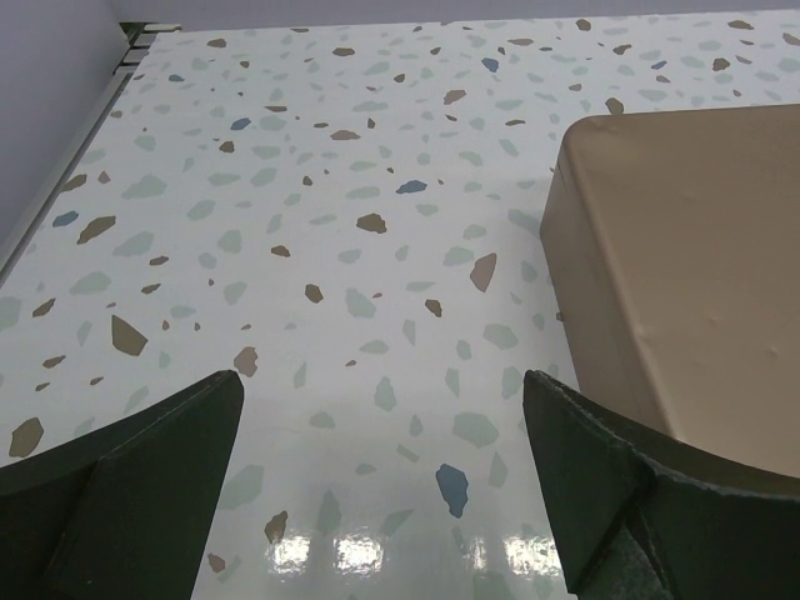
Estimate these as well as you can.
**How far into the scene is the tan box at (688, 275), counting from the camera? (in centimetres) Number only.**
17.9

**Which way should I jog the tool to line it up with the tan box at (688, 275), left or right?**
right

